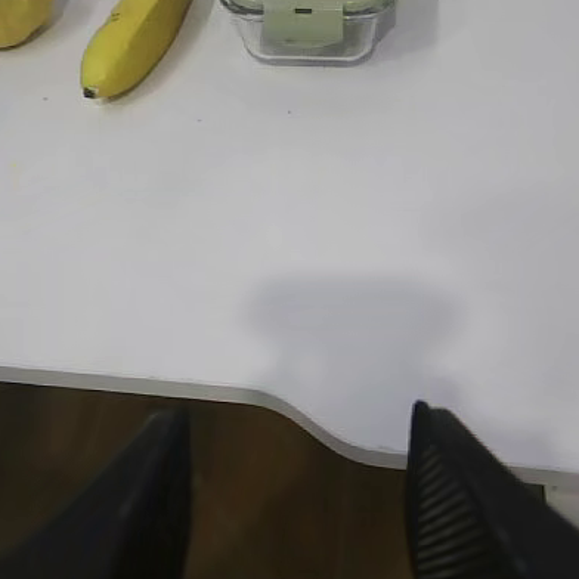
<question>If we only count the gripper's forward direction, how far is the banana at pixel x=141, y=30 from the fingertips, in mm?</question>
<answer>Around 383 millimetres forward.</answer>
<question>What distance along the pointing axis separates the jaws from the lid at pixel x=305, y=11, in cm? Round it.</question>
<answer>Around 35 centimetres forward.</answer>
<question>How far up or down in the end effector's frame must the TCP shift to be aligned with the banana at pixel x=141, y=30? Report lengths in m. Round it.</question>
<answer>It's 0.04 metres up in the gripper's frame.</answer>
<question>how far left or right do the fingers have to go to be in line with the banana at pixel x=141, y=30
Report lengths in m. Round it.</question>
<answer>Something like 0.09 metres to the left.</answer>
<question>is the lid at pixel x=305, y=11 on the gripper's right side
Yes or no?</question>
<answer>yes</answer>
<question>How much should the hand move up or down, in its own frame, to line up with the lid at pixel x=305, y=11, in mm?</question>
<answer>Shift 54 millimetres up.</answer>
